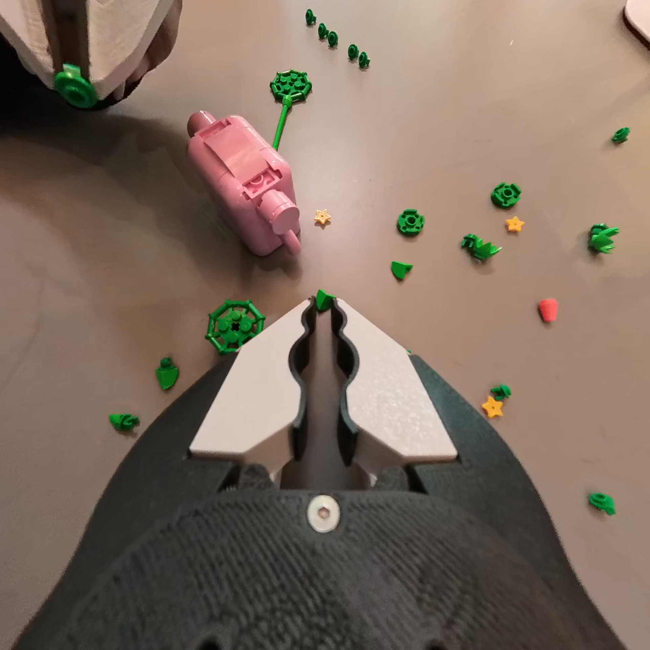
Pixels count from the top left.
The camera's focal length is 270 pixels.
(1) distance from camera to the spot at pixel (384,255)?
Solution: Approximately 0.163 metres.
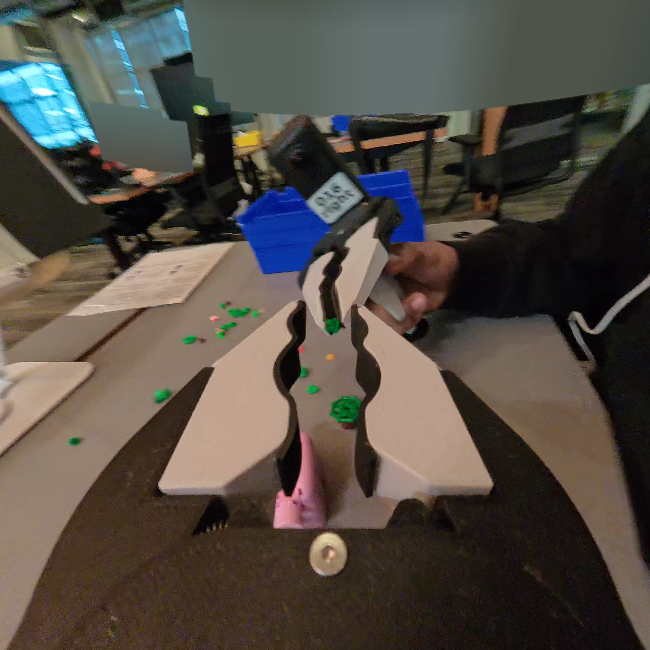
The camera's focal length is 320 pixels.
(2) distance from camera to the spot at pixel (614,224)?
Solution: Approximately 0.280 metres.
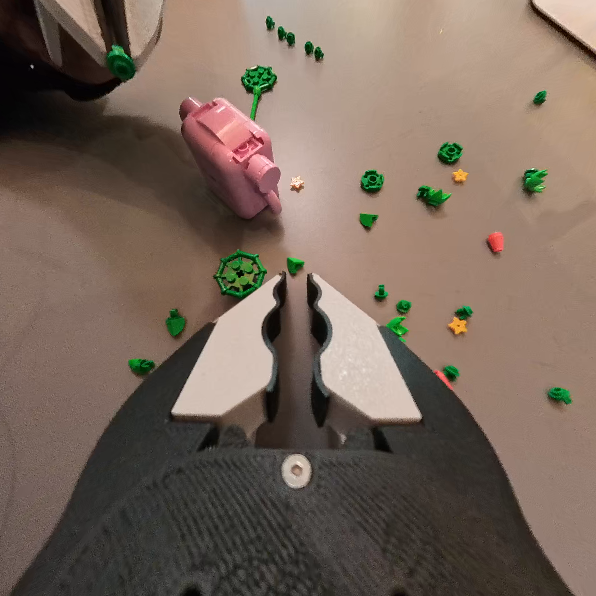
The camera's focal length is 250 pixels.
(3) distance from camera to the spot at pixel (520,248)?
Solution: Approximately 0.162 metres.
